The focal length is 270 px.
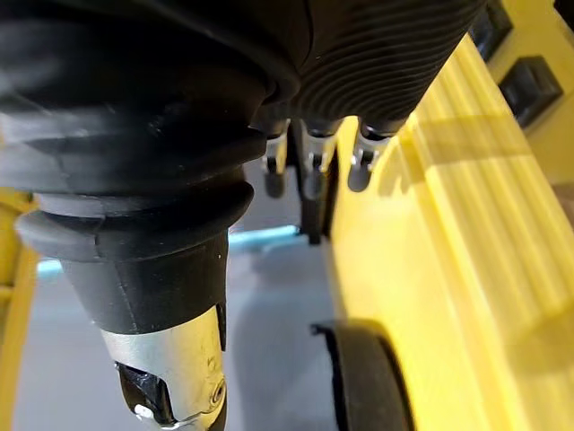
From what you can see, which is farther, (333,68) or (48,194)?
(333,68)

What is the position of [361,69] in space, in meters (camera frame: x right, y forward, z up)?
(0.023, 0.077, 0.045)

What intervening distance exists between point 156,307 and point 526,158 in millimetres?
188

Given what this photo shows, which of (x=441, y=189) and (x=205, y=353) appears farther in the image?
(x=441, y=189)

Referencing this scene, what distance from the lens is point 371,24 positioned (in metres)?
0.06

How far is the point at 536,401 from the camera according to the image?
0.381ft

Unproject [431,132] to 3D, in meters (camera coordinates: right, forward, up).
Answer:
(0.086, 0.154, 0.054)

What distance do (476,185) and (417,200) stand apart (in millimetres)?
29

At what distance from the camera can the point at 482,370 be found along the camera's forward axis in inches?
5.09

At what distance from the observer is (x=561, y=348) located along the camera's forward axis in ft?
0.40

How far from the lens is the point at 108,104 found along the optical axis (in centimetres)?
4.5

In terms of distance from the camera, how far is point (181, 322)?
7.6 centimetres

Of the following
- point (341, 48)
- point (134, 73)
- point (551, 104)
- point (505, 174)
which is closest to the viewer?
point (134, 73)

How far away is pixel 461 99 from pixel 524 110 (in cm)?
52.8

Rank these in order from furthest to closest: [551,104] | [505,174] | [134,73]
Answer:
1. [551,104]
2. [505,174]
3. [134,73]

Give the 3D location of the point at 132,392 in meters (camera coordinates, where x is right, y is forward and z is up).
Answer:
(-0.046, 0.084, -0.052)

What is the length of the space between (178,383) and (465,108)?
0.630 feet

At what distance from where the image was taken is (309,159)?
0.508ft

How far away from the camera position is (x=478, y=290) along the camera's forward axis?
0.13m

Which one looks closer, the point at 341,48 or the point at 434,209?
the point at 341,48

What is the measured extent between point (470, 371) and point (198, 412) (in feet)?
0.42

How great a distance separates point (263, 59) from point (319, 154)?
9.9 centimetres

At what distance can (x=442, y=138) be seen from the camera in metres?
0.15
